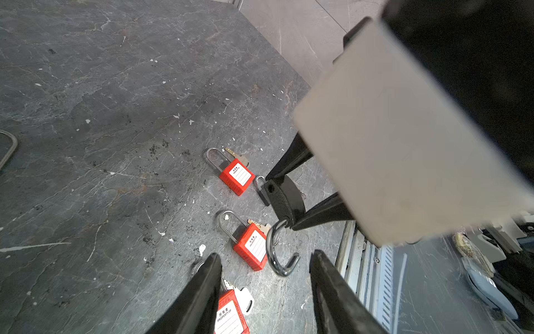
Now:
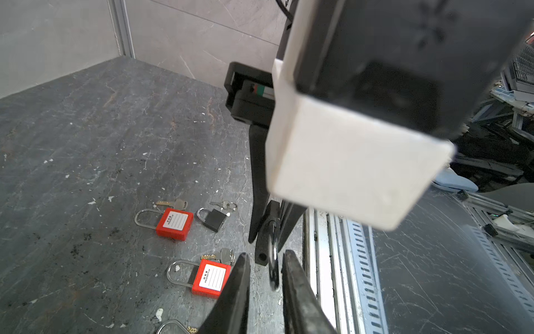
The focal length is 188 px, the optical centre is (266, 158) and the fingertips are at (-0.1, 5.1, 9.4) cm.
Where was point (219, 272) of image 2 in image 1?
[263, 244]
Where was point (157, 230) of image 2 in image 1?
[223, 173]
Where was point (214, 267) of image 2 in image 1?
[261, 237]
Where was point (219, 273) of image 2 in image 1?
[263, 245]
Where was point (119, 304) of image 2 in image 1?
[173, 219]
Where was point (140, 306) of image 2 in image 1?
[188, 232]
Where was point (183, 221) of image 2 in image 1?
[246, 178]
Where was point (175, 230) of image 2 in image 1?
[237, 182]
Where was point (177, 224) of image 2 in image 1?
[240, 178]
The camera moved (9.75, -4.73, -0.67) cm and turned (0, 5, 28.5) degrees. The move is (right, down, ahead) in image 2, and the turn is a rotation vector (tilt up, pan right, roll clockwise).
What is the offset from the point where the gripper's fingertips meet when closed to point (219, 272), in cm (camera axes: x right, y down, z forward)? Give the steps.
Same point in image 1: (263, 244)
Lens distortion: small
Without the rotation = (263, 244) rotated by (0, -5, -28.5) degrees = (289, 239)
Parallax in x = 289 - 219 = 70 px
Pixels from centre = 289 - 266 = 23 px
Depth = (focal length * move right - pixels from centre * move ahead) / parallax = (188 * 9.75 - 23 * (-0.67)) / 70 = (1833 - (-15.41)) / 70 = 1848.41 / 70 = 26.4 cm
Right of the camera ≈ -6.7 cm
Down from the camera ≈ 15.1 cm
From the fingertips = (right, down, depth) - fingertips = (-6.7, 15.1, 26.4) - (-0.1, 5.1, 9.4) = (-6.6, 10.0, 17.0) cm
If I closed now, would that point be between the fingertips? no
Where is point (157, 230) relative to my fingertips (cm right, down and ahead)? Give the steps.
Same point in image 1: (223, 173)
Lens distortion: small
Without the rotation = (223, 173) rotated by (0, -5, -28.5) degrees = (219, 196)
Parallax in x = 219 - 157 = 62 px
Pixels from centre = 219 - 266 = -47 px
Depth = (focal length * move right - pixels from centre * move ahead) / parallax = (188 * 9.75 - (-47) * (-0.67)) / 62 = (1833 - 31.49) / 62 = 1801.51 / 62 = 29.1 cm
Right of the camera ≈ -17.0 cm
Down from the camera ≈ 10.5 cm
From the fingertips = (right, down, depth) - fingertips = (-17.0, 10.5, 29.1) - (-0.1, 5.1, 9.4) = (-16.9, 5.4, 19.7) cm
If I closed now, would that point be between the fingertips? no
